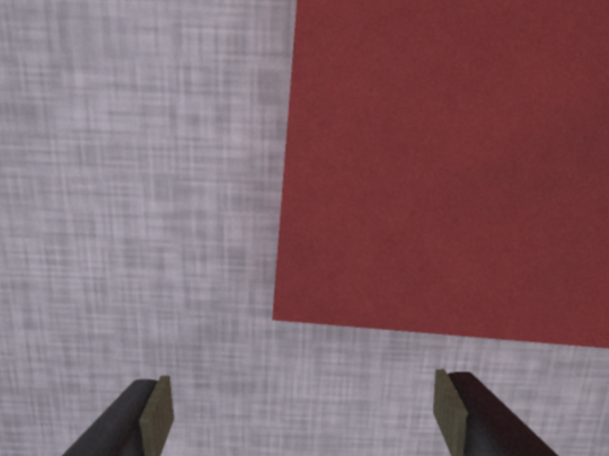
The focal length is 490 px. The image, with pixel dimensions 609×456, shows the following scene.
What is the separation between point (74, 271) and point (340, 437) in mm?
133

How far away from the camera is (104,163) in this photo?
0.182 metres

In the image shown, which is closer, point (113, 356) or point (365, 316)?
point (365, 316)

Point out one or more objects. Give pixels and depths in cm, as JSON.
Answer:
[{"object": "box", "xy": [477, 146], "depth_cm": 15.5}]

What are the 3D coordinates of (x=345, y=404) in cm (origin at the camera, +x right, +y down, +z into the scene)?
(1.8, 7.6, 21.2)

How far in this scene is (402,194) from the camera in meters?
0.160

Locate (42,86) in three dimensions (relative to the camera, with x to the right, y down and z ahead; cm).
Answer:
(-9.4, -5.1, 17.4)

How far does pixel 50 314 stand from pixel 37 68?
0.318 feet

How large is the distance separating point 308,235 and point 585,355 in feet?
0.433

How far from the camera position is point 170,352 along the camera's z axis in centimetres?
20.6

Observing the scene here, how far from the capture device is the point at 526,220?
6.39 inches

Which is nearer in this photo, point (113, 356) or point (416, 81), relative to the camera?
point (416, 81)

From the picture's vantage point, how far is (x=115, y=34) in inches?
6.66

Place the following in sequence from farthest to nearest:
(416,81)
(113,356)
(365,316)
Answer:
1. (113,356)
2. (365,316)
3. (416,81)

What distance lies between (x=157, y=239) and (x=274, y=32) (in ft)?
0.292

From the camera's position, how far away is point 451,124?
15.3 centimetres

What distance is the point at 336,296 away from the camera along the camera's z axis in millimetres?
171

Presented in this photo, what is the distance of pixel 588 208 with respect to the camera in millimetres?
161
